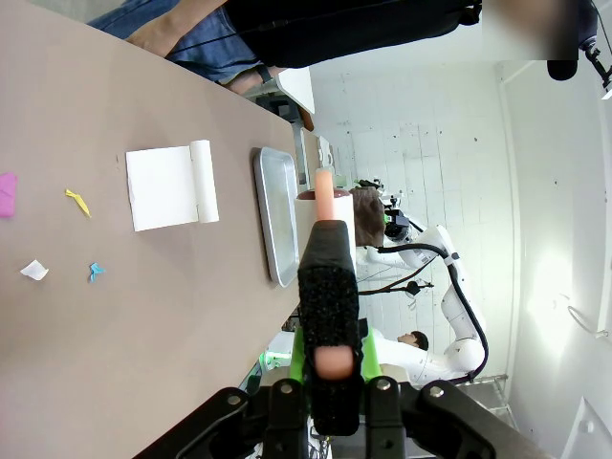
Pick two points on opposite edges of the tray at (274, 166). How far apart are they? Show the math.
Physical size ≈ 36.4 cm
Edges: (272, 149), (287, 285)
Apparent size = sqrt((287 - 272)^2 + (285 - 149)^2) = 137 px
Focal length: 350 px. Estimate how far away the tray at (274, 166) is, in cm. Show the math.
Depth = focal length * physical size / apparent size = 350 * 36.4 / 137 = 93.0 cm
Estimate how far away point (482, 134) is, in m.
3.19
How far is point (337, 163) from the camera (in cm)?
365.6
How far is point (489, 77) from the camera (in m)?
3.08
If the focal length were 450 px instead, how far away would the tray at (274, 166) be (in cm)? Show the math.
Depth = focal length * physical size / apparent size = 450 * 36.4 / 137 = 119.6 cm
